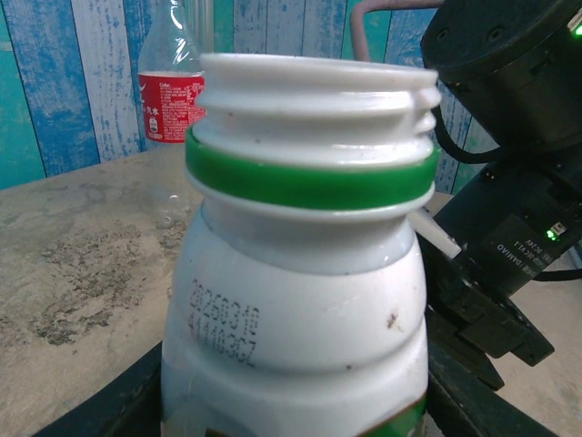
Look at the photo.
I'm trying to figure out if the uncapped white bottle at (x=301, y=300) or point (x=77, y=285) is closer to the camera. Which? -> the uncapped white bottle at (x=301, y=300)
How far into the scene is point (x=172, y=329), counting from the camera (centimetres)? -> 6.1 cm
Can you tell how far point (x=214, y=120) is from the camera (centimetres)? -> 5.3 cm
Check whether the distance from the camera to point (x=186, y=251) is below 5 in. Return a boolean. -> true
